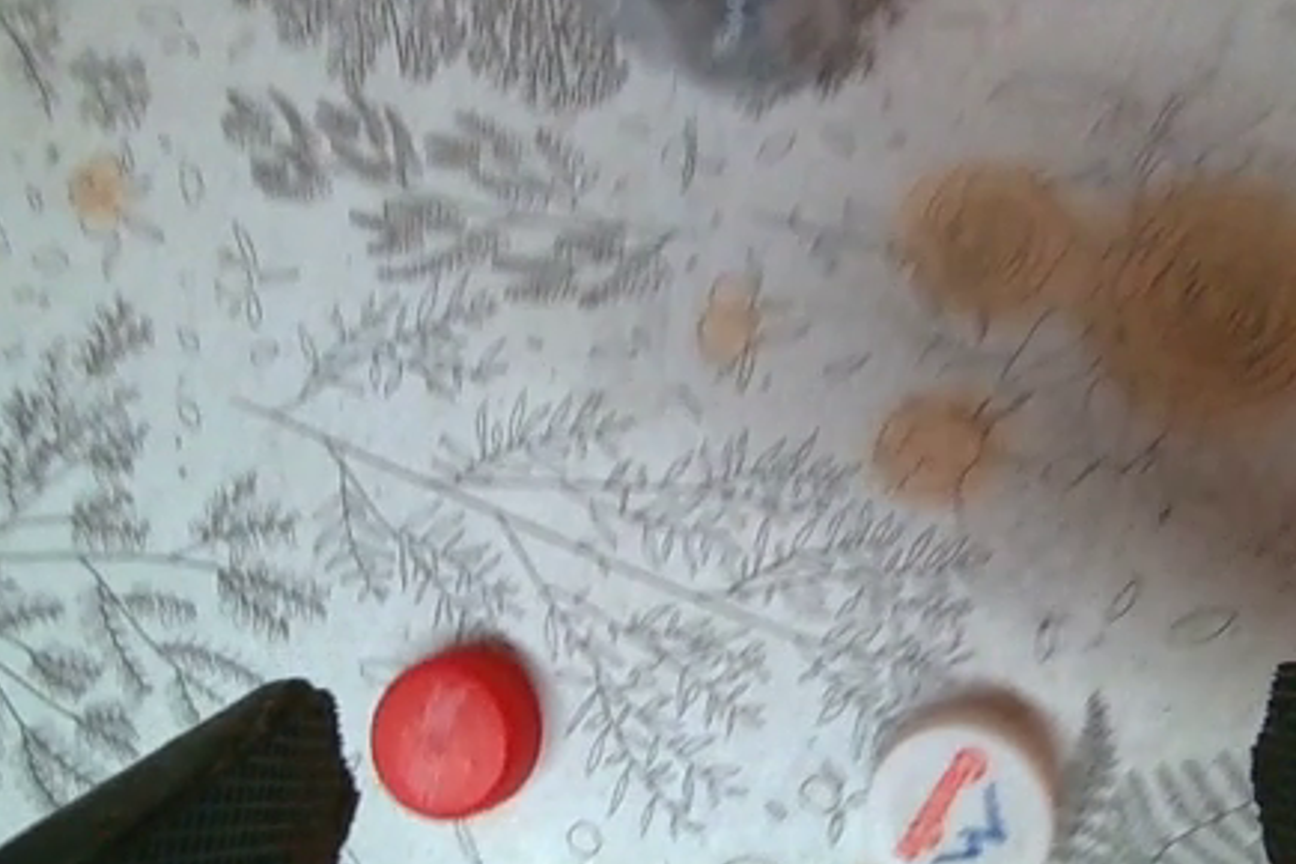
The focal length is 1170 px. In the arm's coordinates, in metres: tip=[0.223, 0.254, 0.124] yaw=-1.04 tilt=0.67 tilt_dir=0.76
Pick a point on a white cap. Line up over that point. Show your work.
White cap: pixel (966, 785)
Spot straight below the gripper: (913, 632)
Error right in the image ≈ 0.008 m
Error up in the image ≈ -0.023 m
Image right, in the arm's axes = (cos(yaw), sin(yaw)) = (cos(-1.04), sin(-1.04)) = (0.506, -0.862)
Image up, in the arm's axes = (-sin(yaw), cos(yaw)) = (0.862, 0.506)
Move = error right * image right + error up * image up = 0.008 * (0.506, -0.862) + (-0.023) * (0.862, 0.506) = (-0.016, -0.019) m
New position = tip + move = (0.223, 0.254) + (-0.016, -0.019) = (0.207, 0.235) m
Length of the move = sqrt((-0.016)^2 + (-0.019)^2) = 0.025 m
Lined up to begin with (within 0.02 m)? 0.025 >= 0.02, so no
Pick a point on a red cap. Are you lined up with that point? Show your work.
Red cap: pixel (457, 725)
Spot straight below the gripper: (913, 632)
Error right in the image ≈ -0.082 m
Error up in the image ≈ -0.016 m
Image right, in the arm's axes = (cos(yaw), sin(yaw)) = (cos(-1.04), sin(-1.04)) = (0.506, -0.862)
Image up, in the arm's axes = (-sin(yaw), cos(yaw)) = (0.862, 0.506)
Move = error right * image right + error up * image up = -0.082 * (0.506, -0.862) + (-0.016) * (0.862, 0.506) = (-0.055, 0.063) m
New position = tip + move = (0.223, 0.254) + (-0.055, 0.063) = (0.168, 0.317) m
Length of the move = sqrt((-0.055)^2 + 0.063^2) = 0.084 m
Lined up (within 0.02 m)? 0.084 >= 0.02, so no
